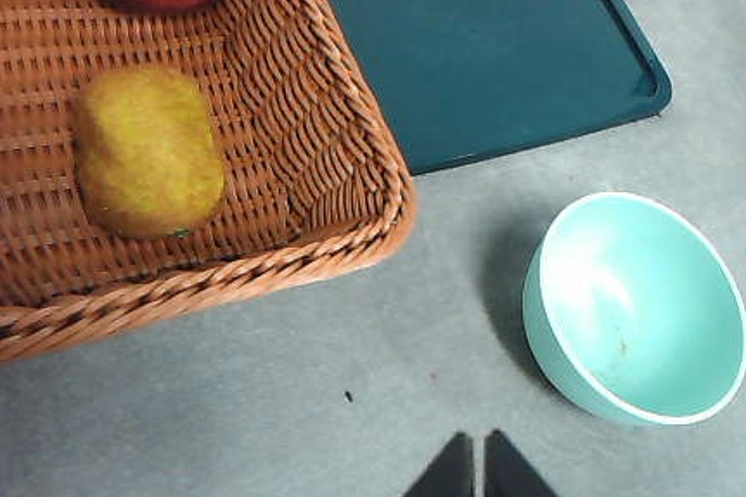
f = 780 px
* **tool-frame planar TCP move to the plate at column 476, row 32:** left: 0.3 centimeters and up: 3.7 centimeters
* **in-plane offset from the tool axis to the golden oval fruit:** left: 12.4 centimeters and up: 0.7 centimeters
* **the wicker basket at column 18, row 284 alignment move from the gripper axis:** left: 17.8 centimeters and down: 4.1 centimeters
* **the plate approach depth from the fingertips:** 39.8 centimeters
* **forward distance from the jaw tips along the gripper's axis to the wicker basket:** 17.5 centimeters
